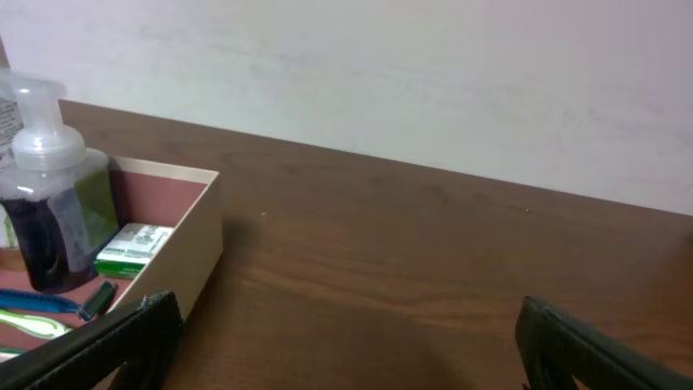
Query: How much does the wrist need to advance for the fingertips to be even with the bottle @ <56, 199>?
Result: About 154 millimeters.
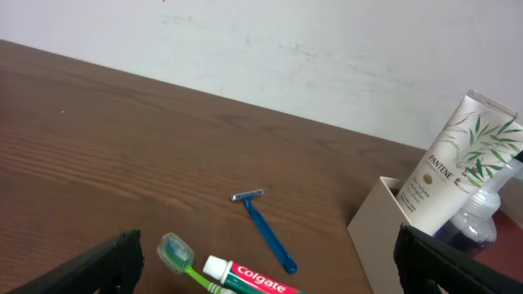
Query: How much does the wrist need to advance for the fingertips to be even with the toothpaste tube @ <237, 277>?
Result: About 94 millimeters.
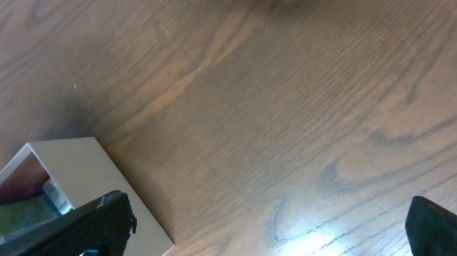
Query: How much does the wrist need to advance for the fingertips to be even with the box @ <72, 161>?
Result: About 208 millimeters.
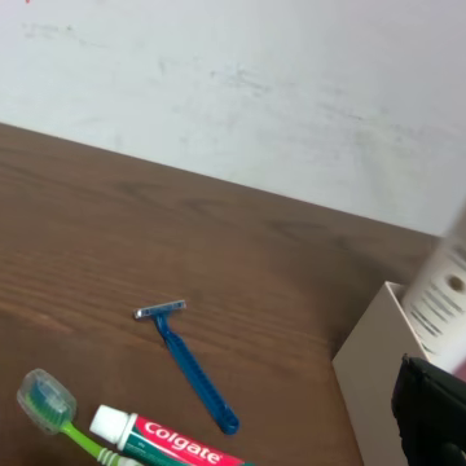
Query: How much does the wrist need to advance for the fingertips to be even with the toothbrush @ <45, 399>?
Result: About 105 millimeters.
